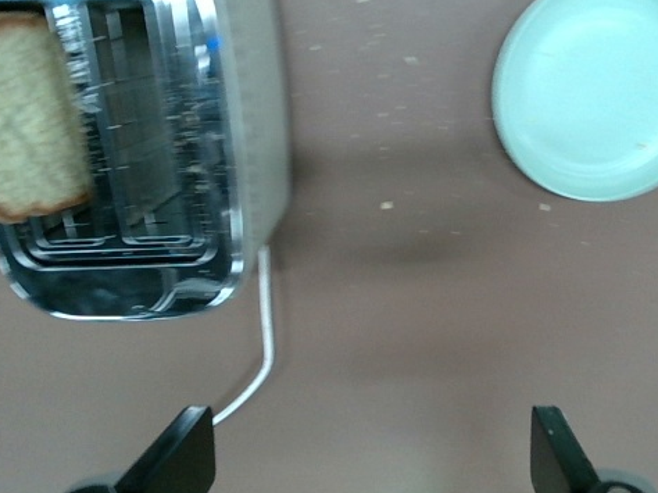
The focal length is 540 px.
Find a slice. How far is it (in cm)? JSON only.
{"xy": [22, 149], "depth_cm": 28.5}
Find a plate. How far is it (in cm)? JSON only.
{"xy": [612, 70], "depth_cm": 47.6}
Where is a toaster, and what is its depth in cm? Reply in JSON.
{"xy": [158, 7], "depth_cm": 28.2}
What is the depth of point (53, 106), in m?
0.30
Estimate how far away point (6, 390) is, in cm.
55.8
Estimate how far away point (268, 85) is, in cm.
40.2
